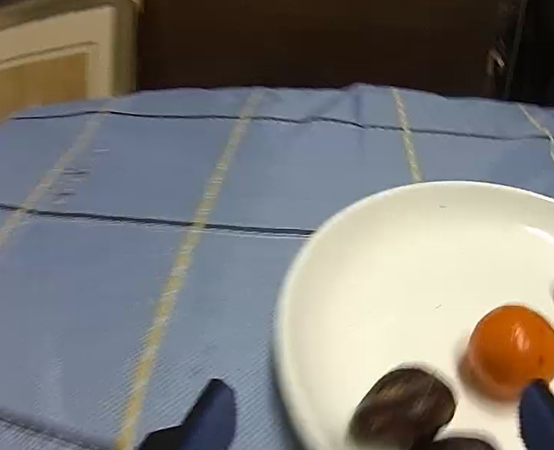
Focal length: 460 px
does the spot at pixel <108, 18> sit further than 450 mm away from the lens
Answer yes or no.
Yes
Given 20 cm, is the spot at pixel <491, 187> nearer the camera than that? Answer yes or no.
No
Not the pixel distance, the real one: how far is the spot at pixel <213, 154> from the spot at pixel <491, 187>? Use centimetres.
Just about 22.5 cm.
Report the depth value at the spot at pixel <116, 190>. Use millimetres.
Roughly 350 mm from the viewpoint.
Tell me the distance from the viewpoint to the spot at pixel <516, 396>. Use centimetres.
It's roughly 17.5 cm from the lens.
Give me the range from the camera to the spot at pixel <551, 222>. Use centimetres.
That's 27.1 cm.
